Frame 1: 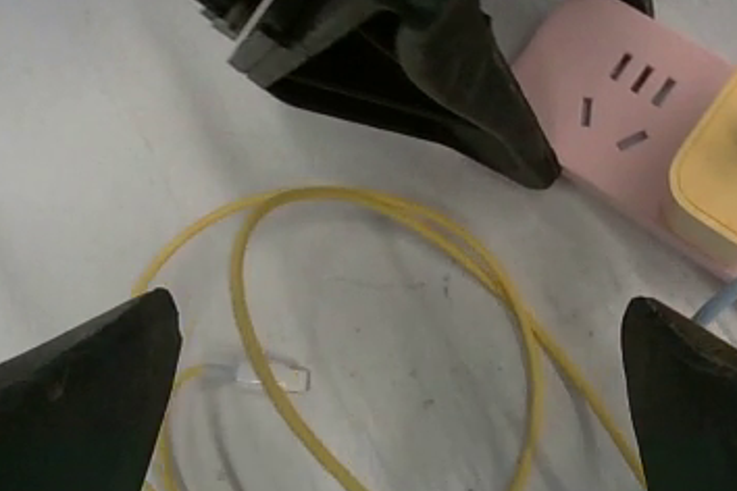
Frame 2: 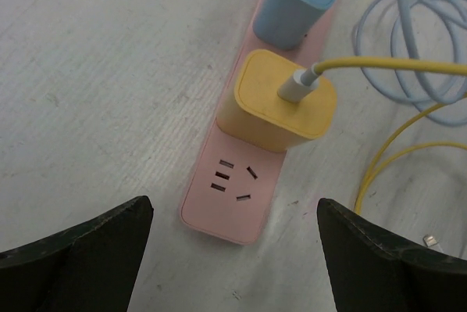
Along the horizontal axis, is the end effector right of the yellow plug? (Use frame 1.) no
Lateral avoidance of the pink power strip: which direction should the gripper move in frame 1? left
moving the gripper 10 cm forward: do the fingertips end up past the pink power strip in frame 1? yes
